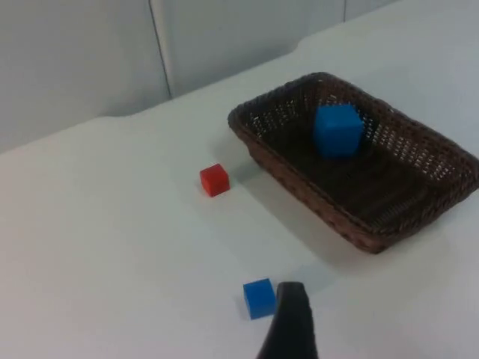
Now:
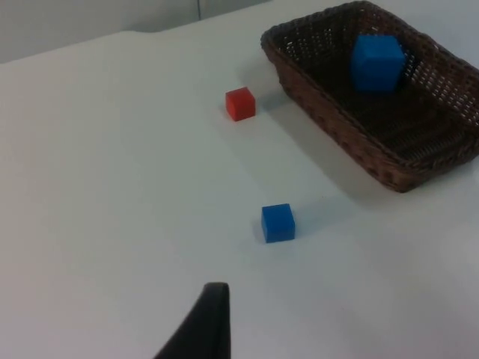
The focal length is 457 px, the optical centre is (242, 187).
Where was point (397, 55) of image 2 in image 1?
[355, 123]
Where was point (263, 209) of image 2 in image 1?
[245, 286]
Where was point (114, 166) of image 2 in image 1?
[96, 255]
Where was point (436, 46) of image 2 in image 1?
[392, 110]
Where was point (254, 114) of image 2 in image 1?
[228, 187]
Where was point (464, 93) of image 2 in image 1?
[422, 152]
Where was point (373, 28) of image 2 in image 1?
[331, 95]
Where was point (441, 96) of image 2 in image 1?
[401, 155]
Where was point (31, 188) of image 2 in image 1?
[15, 287]
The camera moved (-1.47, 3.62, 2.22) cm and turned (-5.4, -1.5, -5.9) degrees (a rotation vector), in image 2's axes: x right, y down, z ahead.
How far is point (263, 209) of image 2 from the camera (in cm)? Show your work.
In image 1: (245, 286)
Lens distortion: small
With the camera's turn undone = (245, 286) rotated by (5.4, 1.5, 5.9) degrees = (249, 242)
Disparity in y = 242 − 209 = 33 px
Pixels from centre = 242 − 187 = 55 px
Depth = (focal length × move down − pixels from centre × move ahead) / disparity = (457 × 3.62 − 55 × 2.22) / 33 = (1654.34 − 122.1) / 33 = 1532.24 / 33 = 46.4 cm
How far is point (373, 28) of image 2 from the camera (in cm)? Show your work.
In image 1: (331, 95)
Lens distortion: small
With the camera's turn undone = (331, 95) rotated by (5.4, 1.5, 5.9) degrees = (357, 59)
Disparity in y = 59 − 28 = 31 px
Pixels from centre = 59 − 187 = -128 px
Depth = (focal length × move down − pixels from centre × move ahead) / disparity = (457 × 3.62 − (-128) × 2.22) / 31 = (1654.34 − (-284.16)) / 31 = 1938.5 / 31 = 62.5 cm
